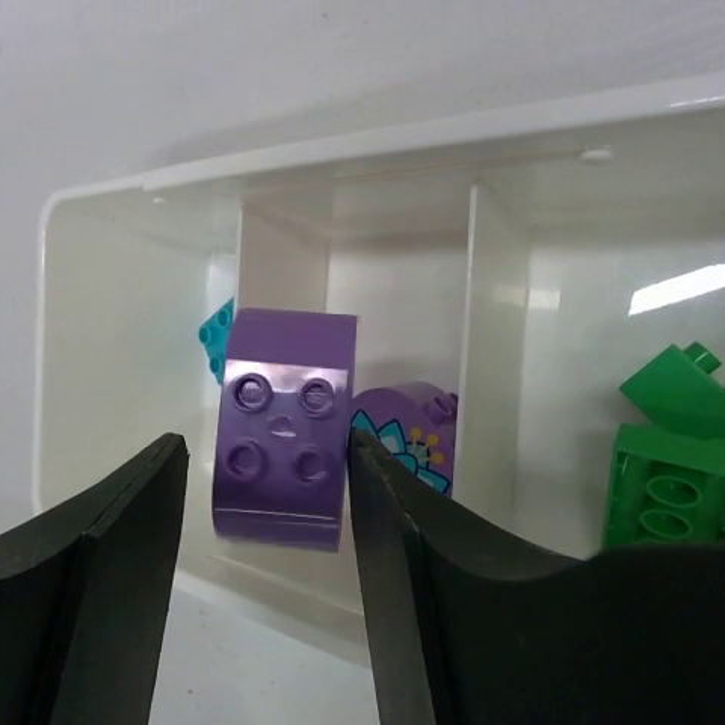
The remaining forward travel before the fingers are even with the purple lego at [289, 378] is 0.007 metres.
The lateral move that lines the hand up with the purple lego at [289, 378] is 0.006 metres right.
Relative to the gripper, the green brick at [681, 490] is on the right.
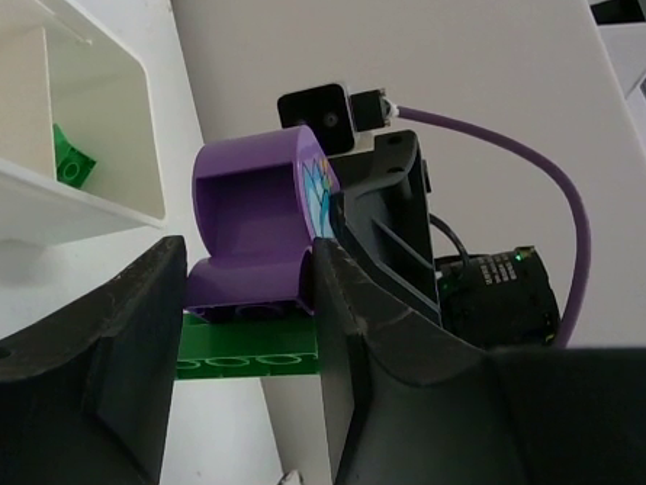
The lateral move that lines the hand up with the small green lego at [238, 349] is 0.004 metres left.
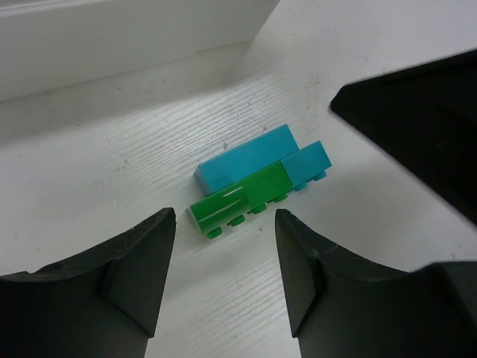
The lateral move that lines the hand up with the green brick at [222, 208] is 0.004 metres left.
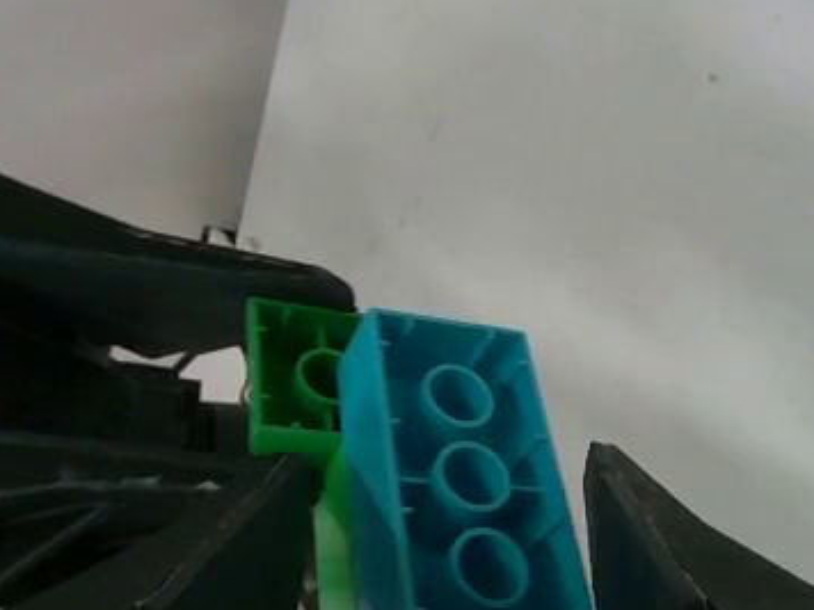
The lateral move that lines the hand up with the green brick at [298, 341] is 0.030 metres left.
